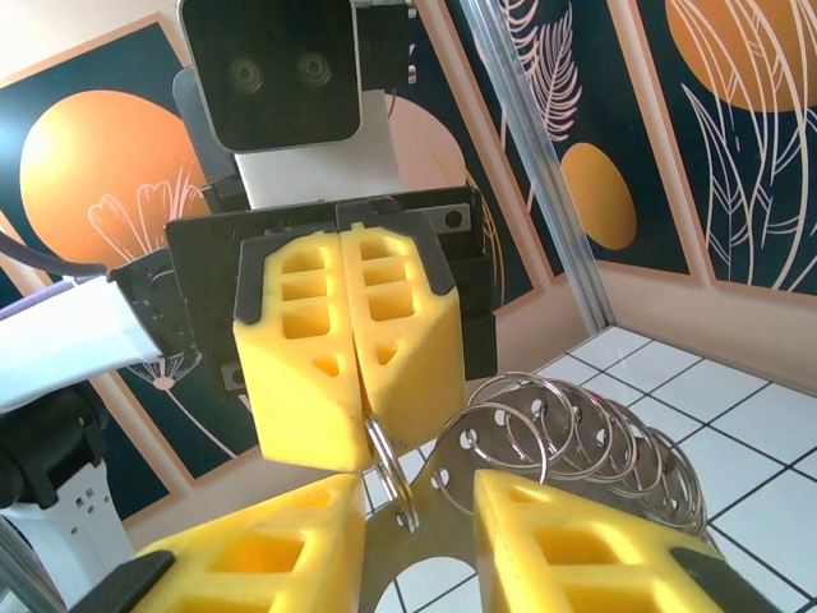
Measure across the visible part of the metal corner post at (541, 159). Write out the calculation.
True size ≈ 5.2 cm
Edges: (525, 166), (556, 154)
Apparent size = sqrt((556 - 525)^2 + (166 - 154)^2) = 33 px
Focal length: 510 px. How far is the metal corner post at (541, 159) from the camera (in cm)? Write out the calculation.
Depth = focal length * true size / apparent size = 510 * 5.2 / 33 = 80.4 cm
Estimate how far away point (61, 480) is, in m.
0.398
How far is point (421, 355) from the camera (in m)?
0.103
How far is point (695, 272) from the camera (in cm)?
66.2
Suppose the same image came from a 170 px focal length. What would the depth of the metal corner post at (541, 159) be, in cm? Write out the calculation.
Depth = focal length * true size / apparent size = 170 * 5.2 / 33 = 26.8 cm
